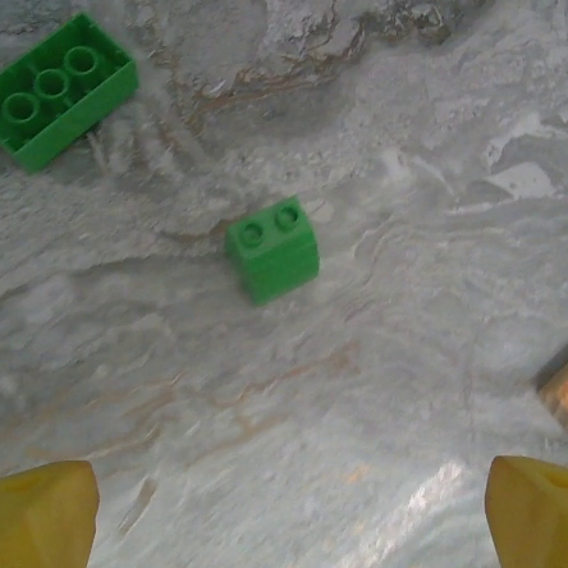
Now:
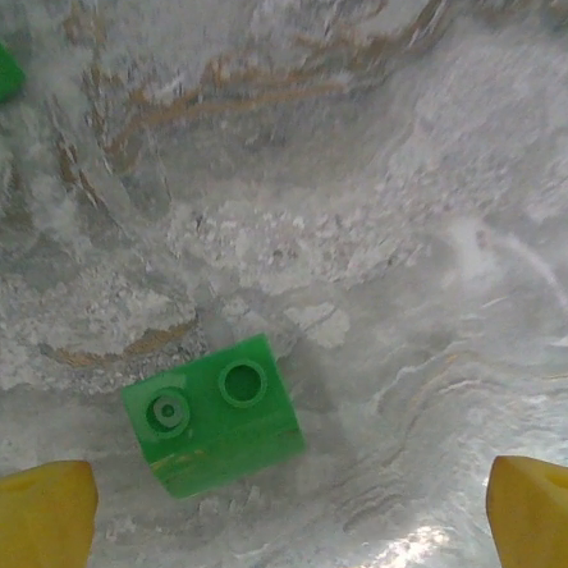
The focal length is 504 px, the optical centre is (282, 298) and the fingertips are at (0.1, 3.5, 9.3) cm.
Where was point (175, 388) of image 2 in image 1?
[256, 223]
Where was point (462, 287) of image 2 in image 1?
[393, 186]
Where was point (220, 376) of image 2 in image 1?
[277, 213]
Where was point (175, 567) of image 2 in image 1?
[252, 349]
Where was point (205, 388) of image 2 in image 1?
[270, 221]
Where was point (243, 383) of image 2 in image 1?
[289, 217]
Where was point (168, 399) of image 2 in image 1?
[252, 227]
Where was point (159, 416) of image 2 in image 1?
[249, 238]
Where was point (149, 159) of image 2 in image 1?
[210, 127]
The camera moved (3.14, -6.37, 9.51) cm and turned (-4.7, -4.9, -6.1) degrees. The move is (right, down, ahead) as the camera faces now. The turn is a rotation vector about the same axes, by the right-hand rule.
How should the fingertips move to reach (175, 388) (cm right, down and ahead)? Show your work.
Match in image 1: (256, 223)
Lens distortion: small
Without the rotation = (256, 223) rotated by (4.7, 4.9, 6.1) degrees = (309, 180)
Disparity in y = 180 - 388 = -208 px
Pixels from centre = 180 - 298 = -118 px
Depth = (focal length * move down - pixels from centre * move ahead) / disparity = (504 * (-6.37) - (-118) * 9.51) / (-208) = (-3210.48 - (-1122.18)) / (-208) = -2088.3 / (-208) = 10.0 cm
Right of the camera = (x - centre x) * depth / focal length = (175 - 282) * 10.0 / 504 = -2.1 cm
Down from the camera = (y - centre y) * depth / focal length = (388 - 298) * 10.0 / 504 = 1.8 cm
From the fingertips = (right, down, depth) - fingertips = (-2.1, 1.8, 10.0) - (0.1, 3.5, 9.3) = (-2.2, -1.7, 0.7) cm
Is that point where the fingertips would close? maybe
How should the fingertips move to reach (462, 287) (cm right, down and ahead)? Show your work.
Match in image 1: (393, 186)
Lens distortion: small
Without the rotation = (393, 186) rotated by (4.7, 4.9, 6.1) degrees = (456, 154)
Disparity in y = 154 - 287 = -133 px
Pixels from centre = 154 - 298 = -144 px
Depth = (focal length * move down - pixels from centre * move ahead) / disparity = (504 * (-6.37) - (-144) * 9.51) / (-133) = (-3210.48 - (-1369.44)) / (-133) = -1841.04 / (-133) = 13.8 cm
Right of the camera = (x - centre x) * depth / focal length = (462 - 282) * 13.8 / 504 = 4.9 cm
Down from the camera = (y - centre y) * depth / focal length = (287 - 298) * 13.8 / 504 = -0.3 cm
From the fingertips = (right, down, depth) - fingertips = (4.9, -0.3, 13.8) - (0.1, 3.5, 9.3) = (4.8, -3.8, 4.5) cm
Is that point where the fingertips would close? no
